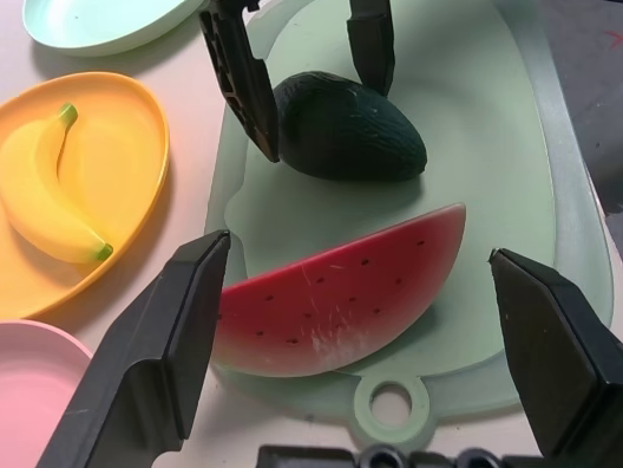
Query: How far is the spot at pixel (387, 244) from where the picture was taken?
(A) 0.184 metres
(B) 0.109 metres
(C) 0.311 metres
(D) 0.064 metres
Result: (A) 0.184 metres
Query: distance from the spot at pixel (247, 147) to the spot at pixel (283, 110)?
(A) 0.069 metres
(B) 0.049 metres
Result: (A) 0.069 metres
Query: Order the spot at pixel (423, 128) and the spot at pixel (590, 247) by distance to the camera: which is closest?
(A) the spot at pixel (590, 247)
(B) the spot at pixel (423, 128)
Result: (A) the spot at pixel (590, 247)
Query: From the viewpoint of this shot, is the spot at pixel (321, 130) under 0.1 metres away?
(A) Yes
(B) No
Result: (B) No
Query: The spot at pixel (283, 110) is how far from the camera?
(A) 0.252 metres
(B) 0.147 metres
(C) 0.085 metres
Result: (A) 0.252 metres
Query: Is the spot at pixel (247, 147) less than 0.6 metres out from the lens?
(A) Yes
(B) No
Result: (A) Yes
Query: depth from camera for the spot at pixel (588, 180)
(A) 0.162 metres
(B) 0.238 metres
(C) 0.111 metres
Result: (B) 0.238 metres
